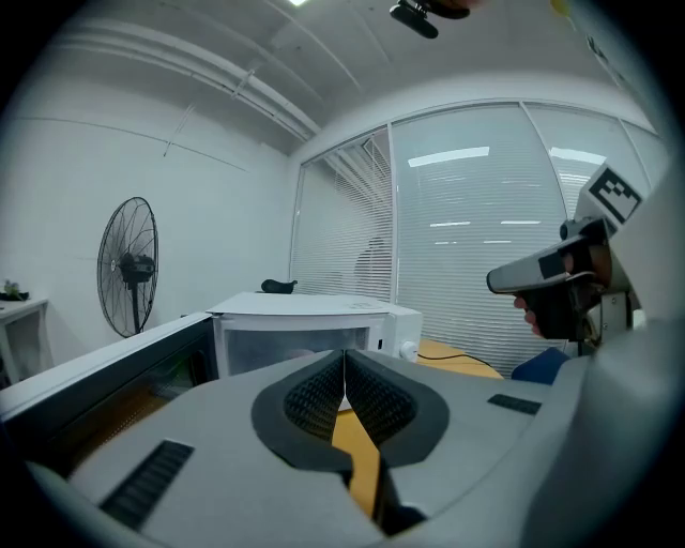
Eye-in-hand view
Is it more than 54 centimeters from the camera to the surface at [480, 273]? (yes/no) yes
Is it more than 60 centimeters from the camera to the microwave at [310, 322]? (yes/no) no
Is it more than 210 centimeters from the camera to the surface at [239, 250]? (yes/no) no
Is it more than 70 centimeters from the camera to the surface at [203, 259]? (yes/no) yes
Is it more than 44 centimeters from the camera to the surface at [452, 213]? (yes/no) yes
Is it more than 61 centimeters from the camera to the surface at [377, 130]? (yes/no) yes
